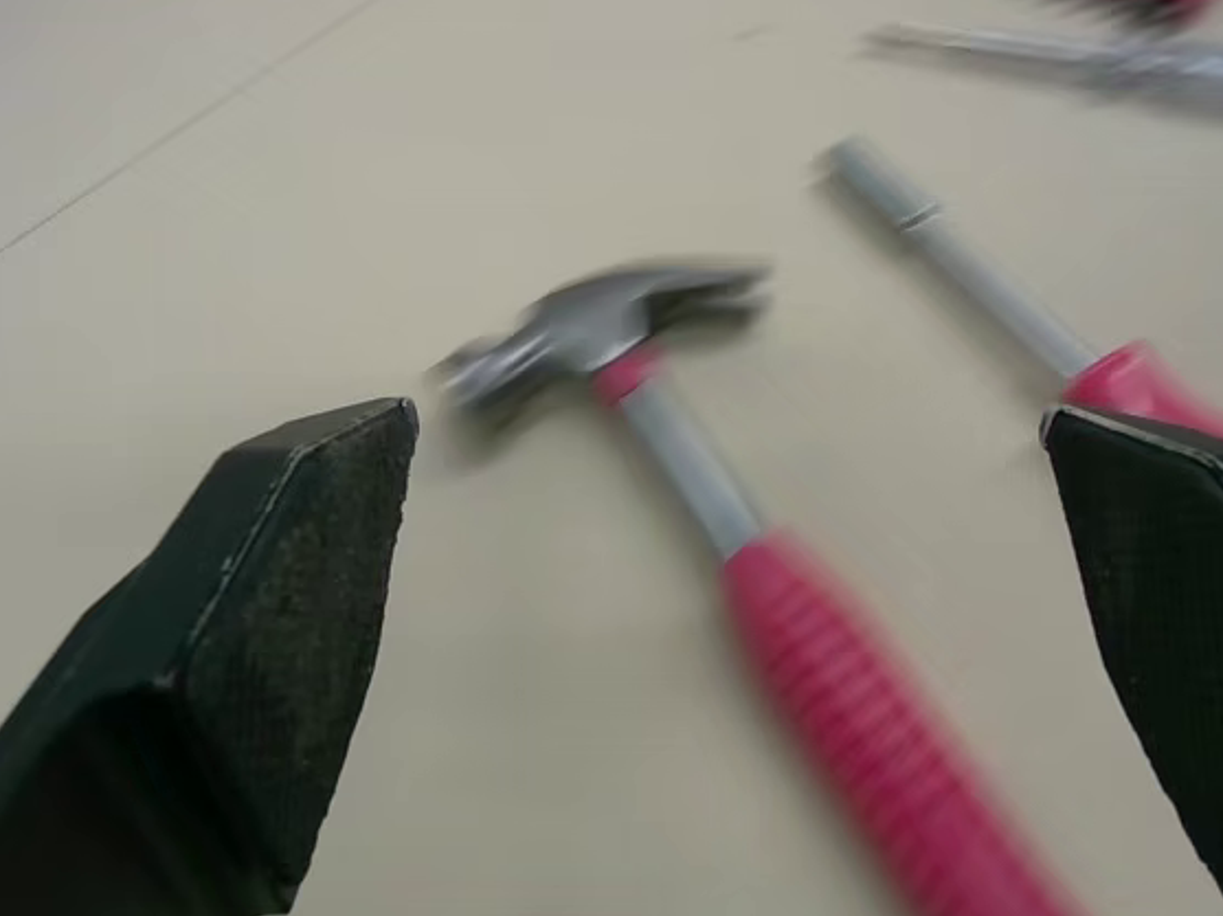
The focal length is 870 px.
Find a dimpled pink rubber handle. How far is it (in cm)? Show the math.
Location: (872, 730)
Endpoints: (843, 797), (943, 725)
Span in the image = √((943 - 843)² + (797 - 725)²) = 123 px
Real span ≈ 2.0 cm
Depth = focal length · real span / span in the image = 870 · 2.0 / 123 = 14.1 cm
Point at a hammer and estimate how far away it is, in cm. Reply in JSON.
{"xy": [975, 884], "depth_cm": 12.8}
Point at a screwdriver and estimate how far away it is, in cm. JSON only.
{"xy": [1125, 378], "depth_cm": 16.9}
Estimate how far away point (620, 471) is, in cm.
18.9
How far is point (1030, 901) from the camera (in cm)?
12.7
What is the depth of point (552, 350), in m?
0.19
